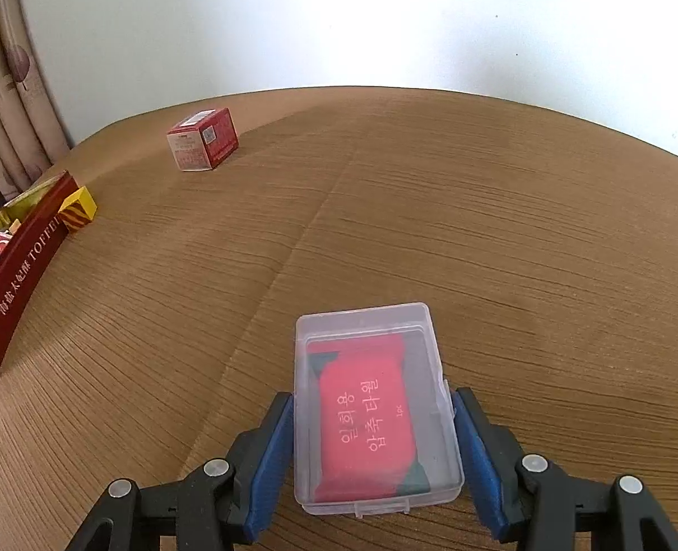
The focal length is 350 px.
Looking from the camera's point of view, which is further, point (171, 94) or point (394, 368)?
point (171, 94)

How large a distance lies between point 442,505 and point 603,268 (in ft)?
0.470

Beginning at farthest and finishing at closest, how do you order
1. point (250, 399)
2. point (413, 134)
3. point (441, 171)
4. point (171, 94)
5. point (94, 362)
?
point (171, 94), point (413, 134), point (441, 171), point (94, 362), point (250, 399)

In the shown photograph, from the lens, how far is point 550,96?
29.5 cm

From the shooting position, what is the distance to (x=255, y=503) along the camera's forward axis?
0.209 feet

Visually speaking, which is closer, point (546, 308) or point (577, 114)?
point (546, 308)

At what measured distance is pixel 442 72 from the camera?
335mm

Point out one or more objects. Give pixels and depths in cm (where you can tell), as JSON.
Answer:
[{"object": "wood-grain matt table", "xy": [543, 244], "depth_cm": 15.6}, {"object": "clear glossy plastic case", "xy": [375, 407]}]

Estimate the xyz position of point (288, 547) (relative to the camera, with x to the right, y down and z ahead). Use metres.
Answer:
(-0.019, 0.087, 0.085)

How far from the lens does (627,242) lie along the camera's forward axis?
0.151 m

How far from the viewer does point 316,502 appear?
82 mm

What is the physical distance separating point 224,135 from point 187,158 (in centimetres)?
3.7

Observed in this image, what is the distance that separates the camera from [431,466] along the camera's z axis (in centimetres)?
8.4

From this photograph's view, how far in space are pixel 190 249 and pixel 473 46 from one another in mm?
347

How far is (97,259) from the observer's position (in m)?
0.223

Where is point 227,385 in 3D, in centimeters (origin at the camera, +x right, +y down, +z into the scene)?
(-4.7, 4.4, 13.2)

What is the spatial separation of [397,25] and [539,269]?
13.09 inches

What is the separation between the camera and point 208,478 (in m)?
0.067
